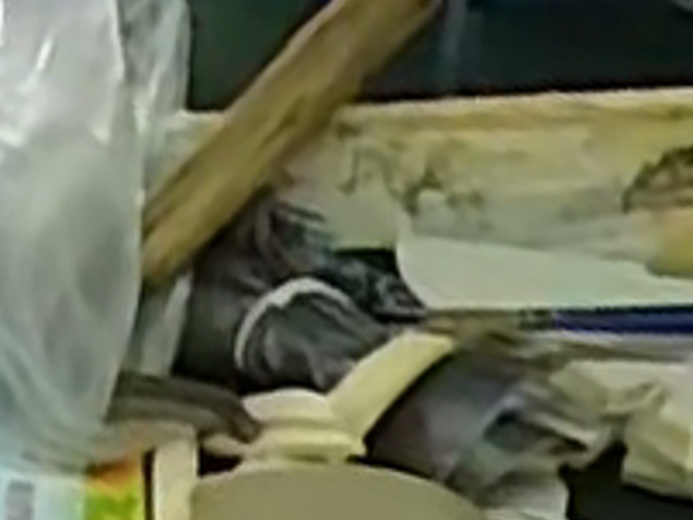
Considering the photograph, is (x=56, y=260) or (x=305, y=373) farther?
(x=305, y=373)

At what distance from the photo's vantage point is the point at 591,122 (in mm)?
669

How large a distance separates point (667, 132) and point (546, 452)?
0.114 metres

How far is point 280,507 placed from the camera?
0.579m

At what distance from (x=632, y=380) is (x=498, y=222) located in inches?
3.38

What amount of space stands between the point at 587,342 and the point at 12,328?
17.8 cm

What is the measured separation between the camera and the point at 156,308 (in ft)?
2.116

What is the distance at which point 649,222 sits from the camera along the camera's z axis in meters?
0.685

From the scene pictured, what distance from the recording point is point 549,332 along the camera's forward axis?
0.643 metres

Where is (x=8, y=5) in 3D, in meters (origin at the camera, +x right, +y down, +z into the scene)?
(-0.087, -0.066, 0.547)

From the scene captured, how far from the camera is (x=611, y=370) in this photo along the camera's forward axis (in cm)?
63.4

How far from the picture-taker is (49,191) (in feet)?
1.816

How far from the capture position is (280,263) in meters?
0.671

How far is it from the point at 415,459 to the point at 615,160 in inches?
5.21

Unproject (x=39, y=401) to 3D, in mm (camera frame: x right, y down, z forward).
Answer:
(-86, 40, 594)

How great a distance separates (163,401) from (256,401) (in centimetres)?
2.7

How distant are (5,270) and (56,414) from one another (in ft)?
0.204

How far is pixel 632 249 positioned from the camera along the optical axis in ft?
2.252

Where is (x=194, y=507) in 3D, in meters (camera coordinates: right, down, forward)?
(-0.042, 0.068, 0.580)

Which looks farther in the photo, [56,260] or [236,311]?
[236,311]
